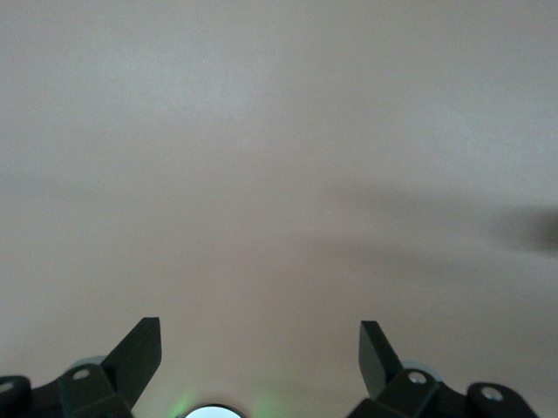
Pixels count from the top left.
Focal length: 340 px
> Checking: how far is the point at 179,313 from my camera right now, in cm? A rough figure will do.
63
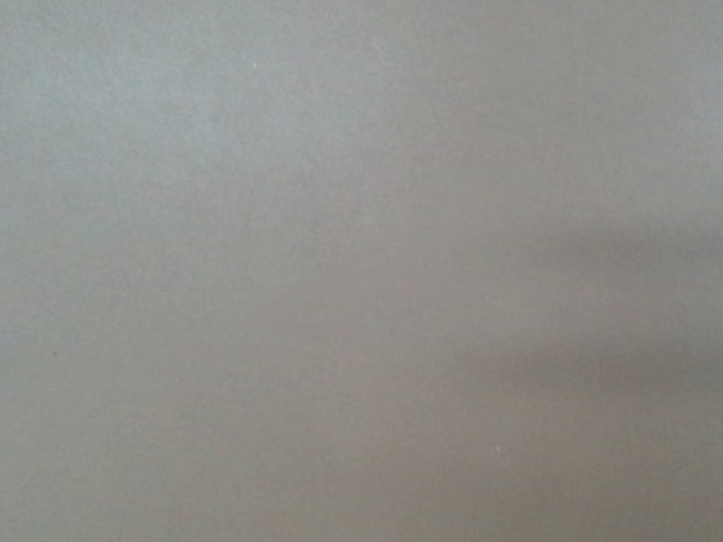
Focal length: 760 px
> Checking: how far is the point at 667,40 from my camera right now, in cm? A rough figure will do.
55
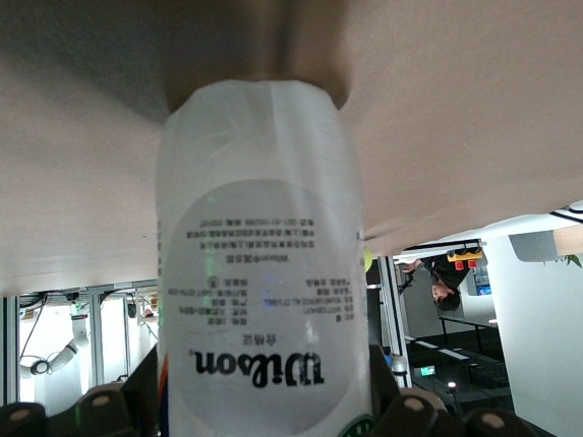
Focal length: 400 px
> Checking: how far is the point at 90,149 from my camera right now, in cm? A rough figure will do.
15
